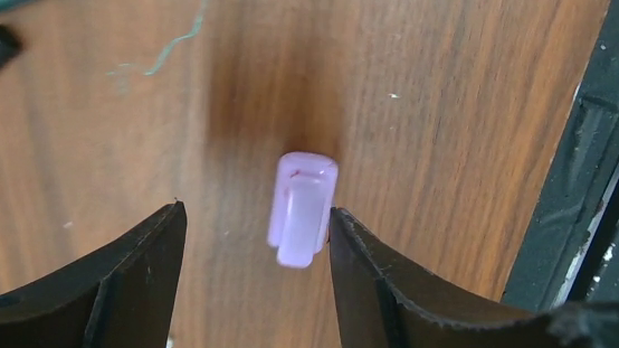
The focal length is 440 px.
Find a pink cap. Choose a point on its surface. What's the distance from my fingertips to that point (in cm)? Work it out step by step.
Where the fingertips would meet: pixel (255, 214), depth: about 14.8 cm
Pink cap: pixel (306, 180), depth: about 16.6 cm
Forward = object depth - fingertip depth = 16.6 - 14.8 = 1.8 cm
Right of the fingertips: about 1.8 cm
Down from the fingertips: about -1.0 cm
Total distance = sqrt(forward^2 + right^2 + down^2) = sqrt(1.8^2 + 1.8^2 + (-1.0)^2) = 2.7 cm
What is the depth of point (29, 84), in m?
0.171
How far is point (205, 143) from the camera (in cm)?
17.8
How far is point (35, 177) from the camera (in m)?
0.186
